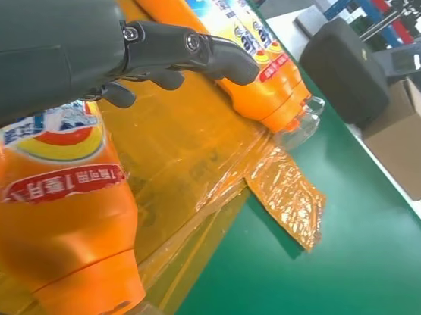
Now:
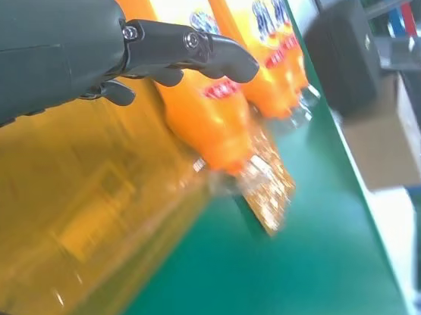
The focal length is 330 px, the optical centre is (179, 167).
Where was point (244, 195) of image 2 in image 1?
[270, 216]
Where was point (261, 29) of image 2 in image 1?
[247, 47]
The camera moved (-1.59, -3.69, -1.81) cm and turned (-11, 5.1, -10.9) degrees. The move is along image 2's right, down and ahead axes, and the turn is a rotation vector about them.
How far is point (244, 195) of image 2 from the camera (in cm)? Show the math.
Same point in image 1: (270, 216)
Lens distortion: small
With the camera's turn undone = (270, 216) rotated by (11, -5.1, 10.9) degrees = (234, 165)
Shift in y = 165 - 195 = -30 px
Pixels from centre = 165 - 167 = -2 px
Depth = (focal length * move down - pixels from centre * move ahead) / shift = (330 * (-3.69) - (-2) * (-1.81)) / (-30) = (-1217.7 - 3.62) / (-30) = -1221.32 / (-30) = 40.7 cm
